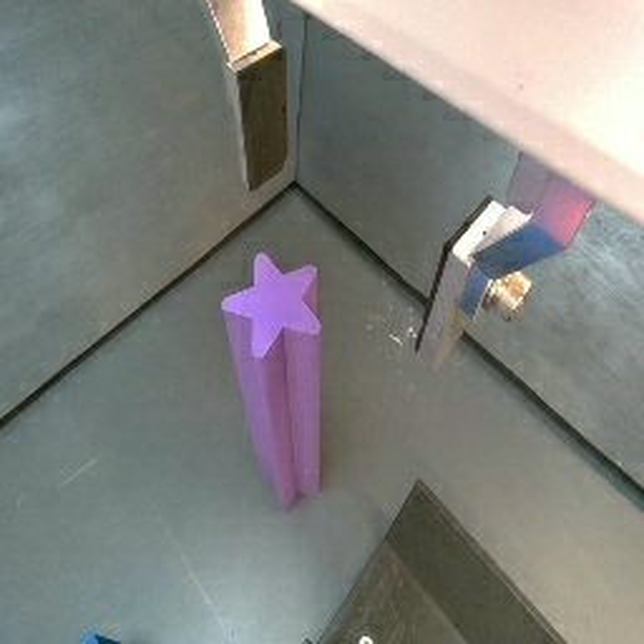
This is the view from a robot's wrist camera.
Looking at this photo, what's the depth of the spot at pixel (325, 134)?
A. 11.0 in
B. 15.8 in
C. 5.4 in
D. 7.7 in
B
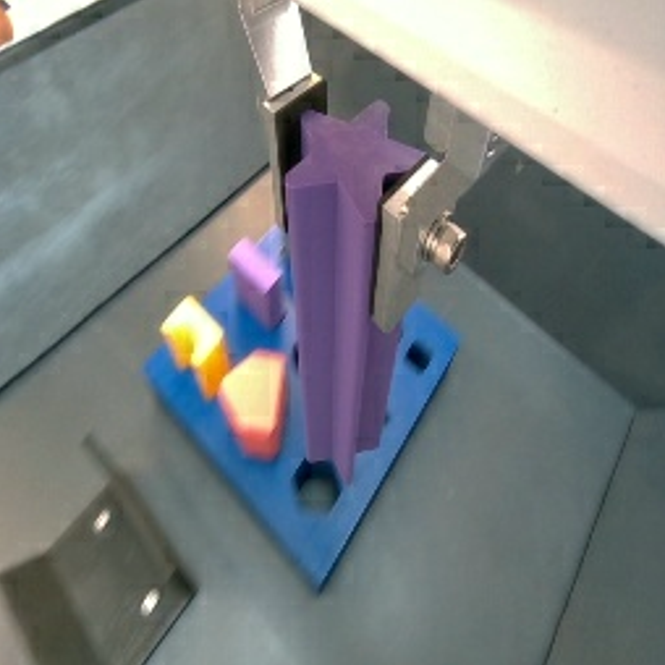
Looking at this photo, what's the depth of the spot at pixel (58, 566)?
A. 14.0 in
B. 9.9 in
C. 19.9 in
A
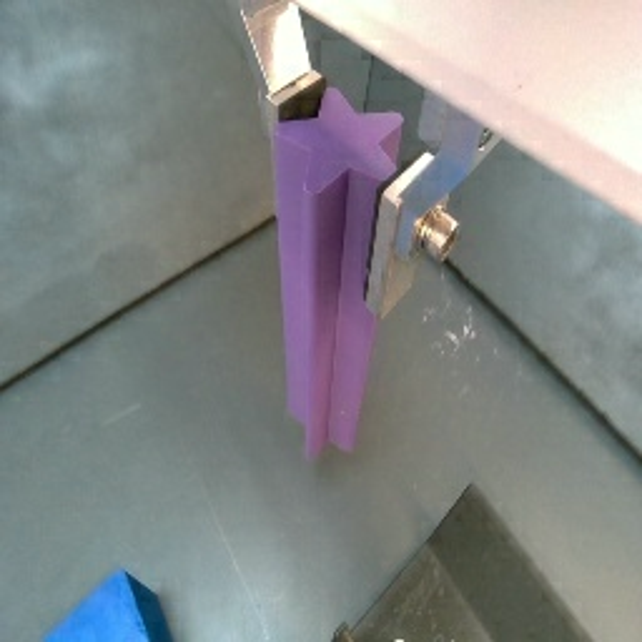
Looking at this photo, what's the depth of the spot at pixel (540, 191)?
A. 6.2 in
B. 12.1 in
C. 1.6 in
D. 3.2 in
B
